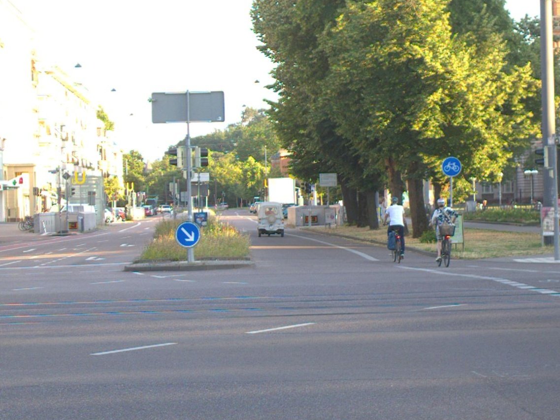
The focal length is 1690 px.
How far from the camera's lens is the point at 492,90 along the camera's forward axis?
5686cm

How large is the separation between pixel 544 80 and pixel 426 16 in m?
5.71

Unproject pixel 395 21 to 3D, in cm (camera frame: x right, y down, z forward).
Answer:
(407, -659, 5982)

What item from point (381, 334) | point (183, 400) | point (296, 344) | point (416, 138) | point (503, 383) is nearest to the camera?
point (183, 400)

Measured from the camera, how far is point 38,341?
19009 mm

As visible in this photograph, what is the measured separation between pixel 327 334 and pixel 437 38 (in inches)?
1632

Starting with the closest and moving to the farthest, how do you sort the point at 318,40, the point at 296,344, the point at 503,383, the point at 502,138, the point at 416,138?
the point at 503,383 → the point at 296,344 → the point at 502,138 → the point at 416,138 → the point at 318,40

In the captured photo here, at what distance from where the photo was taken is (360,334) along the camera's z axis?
19.5 metres

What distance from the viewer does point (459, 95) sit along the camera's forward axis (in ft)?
186

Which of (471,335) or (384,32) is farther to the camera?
(384,32)

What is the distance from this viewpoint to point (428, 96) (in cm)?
5807

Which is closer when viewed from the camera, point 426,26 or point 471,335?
point 471,335

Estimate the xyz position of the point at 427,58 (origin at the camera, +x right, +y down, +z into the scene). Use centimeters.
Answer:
(523, -534, 6030)

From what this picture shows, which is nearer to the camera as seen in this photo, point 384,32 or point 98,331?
point 98,331

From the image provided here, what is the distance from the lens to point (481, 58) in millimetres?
57669

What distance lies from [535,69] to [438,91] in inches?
176

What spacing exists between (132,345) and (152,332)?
187cm

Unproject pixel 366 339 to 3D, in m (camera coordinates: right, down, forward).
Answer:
(0.98, 1.45, 19.06)

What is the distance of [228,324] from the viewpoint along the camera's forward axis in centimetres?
2114

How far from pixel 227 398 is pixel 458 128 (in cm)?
4746

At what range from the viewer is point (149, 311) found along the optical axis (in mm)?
24158

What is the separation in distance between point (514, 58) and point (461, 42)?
2.39m

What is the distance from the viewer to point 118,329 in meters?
20.6
